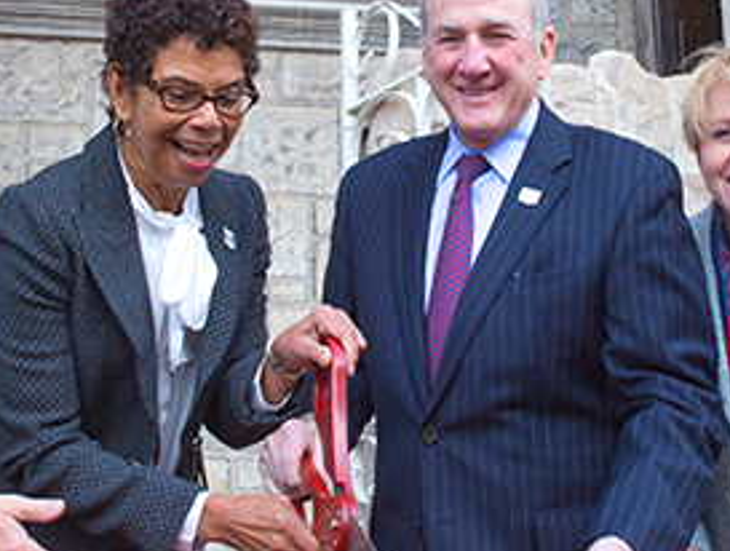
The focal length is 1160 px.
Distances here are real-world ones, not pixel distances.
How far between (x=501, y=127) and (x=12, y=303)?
85cm

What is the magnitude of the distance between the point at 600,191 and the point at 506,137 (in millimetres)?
208

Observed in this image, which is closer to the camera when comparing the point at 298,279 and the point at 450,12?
the point at 450,12

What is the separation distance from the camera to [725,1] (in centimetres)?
437

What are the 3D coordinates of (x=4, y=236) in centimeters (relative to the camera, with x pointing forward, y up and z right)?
(187, 6, -58)

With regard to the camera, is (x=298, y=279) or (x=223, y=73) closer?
(x=223, y=73)

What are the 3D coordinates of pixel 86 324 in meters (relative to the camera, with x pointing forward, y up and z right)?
(1.88, -0.08, -0.45)

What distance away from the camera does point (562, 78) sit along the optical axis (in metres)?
4.25

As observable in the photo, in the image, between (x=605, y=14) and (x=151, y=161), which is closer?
(x=151, y=161)

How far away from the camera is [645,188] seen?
6.18 feet

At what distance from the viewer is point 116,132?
6.58 feet

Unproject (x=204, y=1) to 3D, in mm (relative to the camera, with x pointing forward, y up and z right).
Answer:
(1866, 447, -261)

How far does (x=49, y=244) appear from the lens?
1859 mm

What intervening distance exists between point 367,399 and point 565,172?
602mm

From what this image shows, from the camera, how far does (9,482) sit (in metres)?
1.89

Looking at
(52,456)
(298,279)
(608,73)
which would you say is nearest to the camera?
(52,456)

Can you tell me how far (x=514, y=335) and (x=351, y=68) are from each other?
3165mm

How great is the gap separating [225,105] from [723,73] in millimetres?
924

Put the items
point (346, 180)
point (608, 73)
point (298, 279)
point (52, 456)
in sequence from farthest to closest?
point (298, 279), point (608, 73), point (346, 180), point (52, 456)

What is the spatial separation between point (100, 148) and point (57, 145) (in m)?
3.90

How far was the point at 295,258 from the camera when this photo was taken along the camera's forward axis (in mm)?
5678

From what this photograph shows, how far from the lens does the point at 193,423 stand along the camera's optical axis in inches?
82.4

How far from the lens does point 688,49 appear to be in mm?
6183
